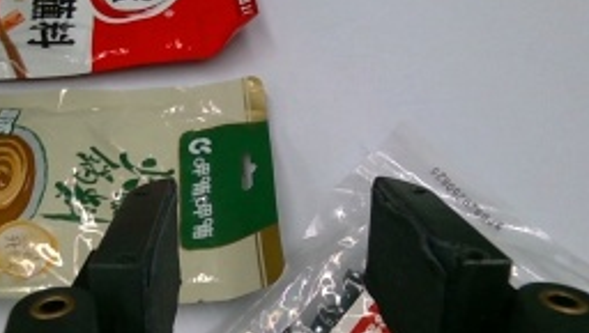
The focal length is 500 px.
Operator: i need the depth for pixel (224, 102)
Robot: 0.280 metres
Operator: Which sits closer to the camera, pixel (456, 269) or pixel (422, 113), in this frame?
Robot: pixel (456, 269)
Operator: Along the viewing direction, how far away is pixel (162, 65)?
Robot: 0.291 metres
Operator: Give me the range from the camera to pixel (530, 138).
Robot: 0.292 metres
